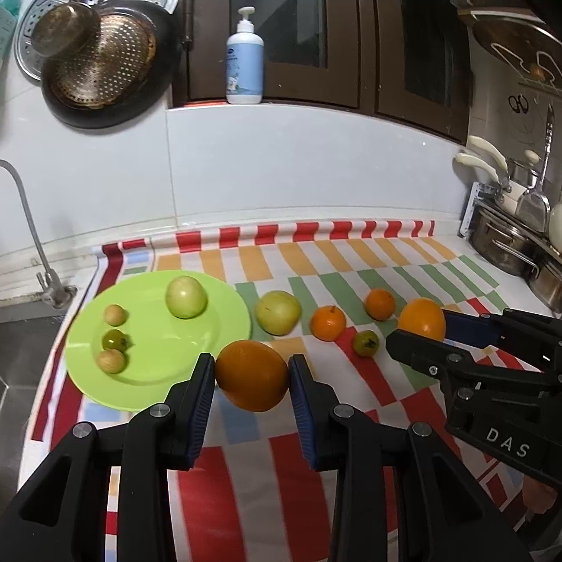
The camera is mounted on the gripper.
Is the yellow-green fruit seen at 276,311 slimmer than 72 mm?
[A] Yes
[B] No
A

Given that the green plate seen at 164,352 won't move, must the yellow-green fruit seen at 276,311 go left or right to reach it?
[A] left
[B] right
A

